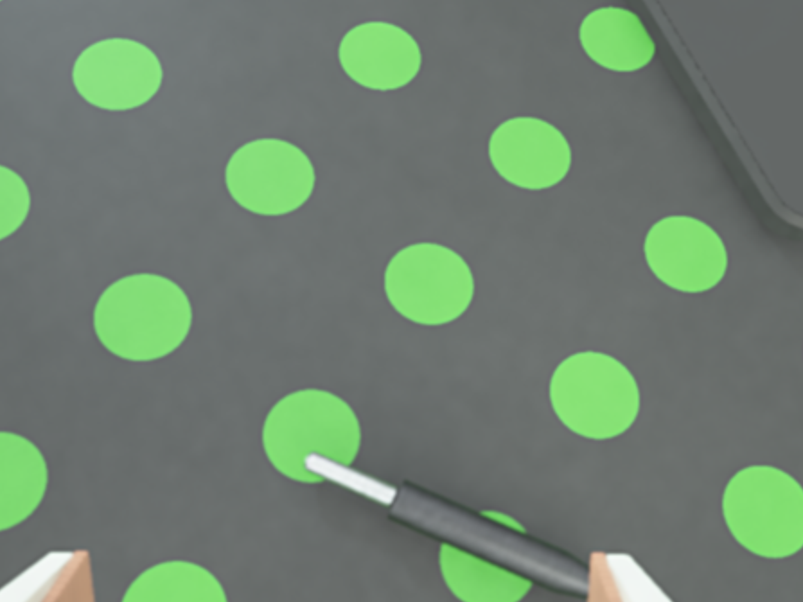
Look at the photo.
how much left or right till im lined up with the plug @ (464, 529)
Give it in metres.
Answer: 0.020 m right
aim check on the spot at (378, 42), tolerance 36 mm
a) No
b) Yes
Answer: a)
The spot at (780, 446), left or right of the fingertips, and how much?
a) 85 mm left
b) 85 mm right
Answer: b)
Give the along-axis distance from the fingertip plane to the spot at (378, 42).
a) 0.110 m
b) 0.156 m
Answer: a)
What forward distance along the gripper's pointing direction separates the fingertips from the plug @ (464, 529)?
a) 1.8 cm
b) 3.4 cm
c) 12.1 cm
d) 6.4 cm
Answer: b)
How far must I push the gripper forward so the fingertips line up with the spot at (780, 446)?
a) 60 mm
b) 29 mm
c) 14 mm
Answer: a)
